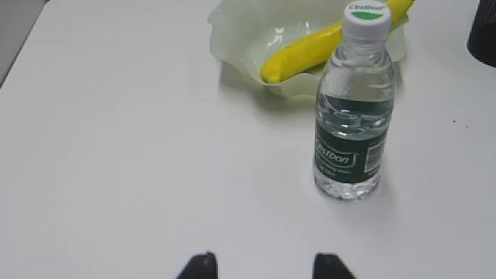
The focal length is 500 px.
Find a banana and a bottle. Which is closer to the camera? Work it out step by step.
Banana: pixel (314, 49), depth ≈ 53.8 cm
Bottle: pixel (356, 82), depth ≈ 34.9 cm
Comparison: 34.9 < 53.8
Closer: bottle
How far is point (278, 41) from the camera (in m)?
0.609
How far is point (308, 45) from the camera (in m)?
0.537
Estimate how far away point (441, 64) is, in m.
0.561
